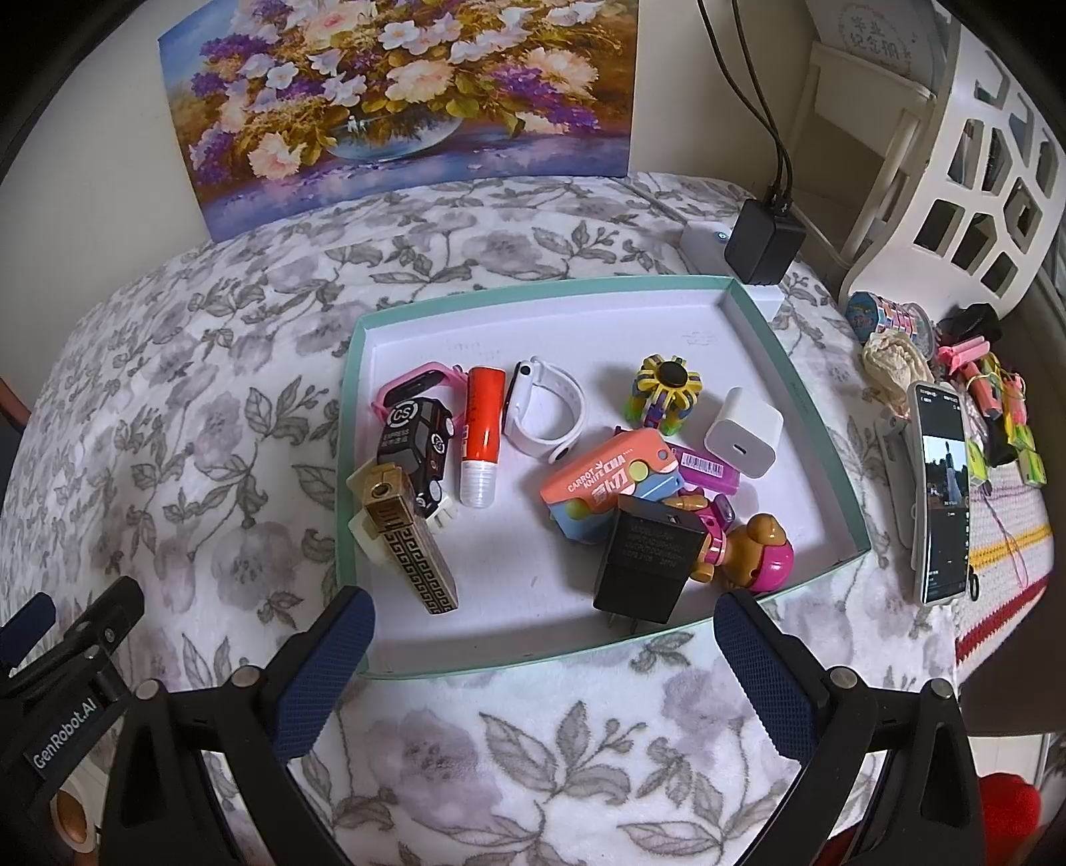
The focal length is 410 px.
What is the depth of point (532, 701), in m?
0.184
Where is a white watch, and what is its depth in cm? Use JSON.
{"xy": [531, 374], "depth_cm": 22.6}
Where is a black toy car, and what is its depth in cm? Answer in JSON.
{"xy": [416, 434], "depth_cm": 19.0}
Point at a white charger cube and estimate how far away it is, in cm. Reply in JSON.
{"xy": [745, 431], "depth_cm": 20.8}
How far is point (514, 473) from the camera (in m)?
0.236
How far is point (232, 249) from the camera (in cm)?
37.8
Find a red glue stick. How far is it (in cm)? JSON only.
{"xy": [486, 383], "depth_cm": 21.6}
